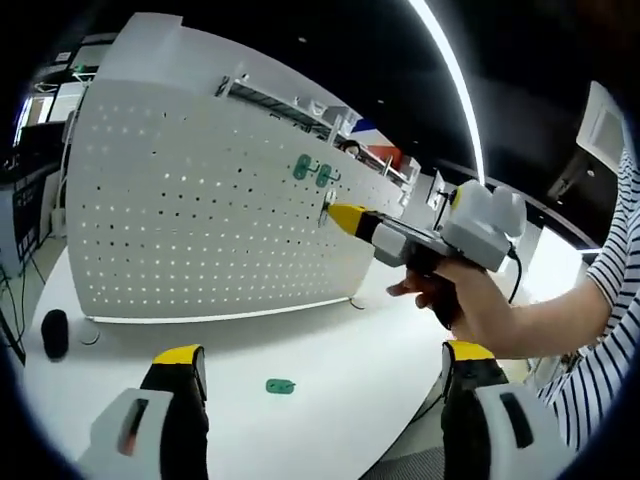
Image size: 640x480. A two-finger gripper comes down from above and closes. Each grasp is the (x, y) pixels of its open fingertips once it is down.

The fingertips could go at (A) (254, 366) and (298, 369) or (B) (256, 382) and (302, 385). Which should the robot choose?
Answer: B

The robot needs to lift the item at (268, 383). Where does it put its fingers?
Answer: [[262, 382], [298, 388]]

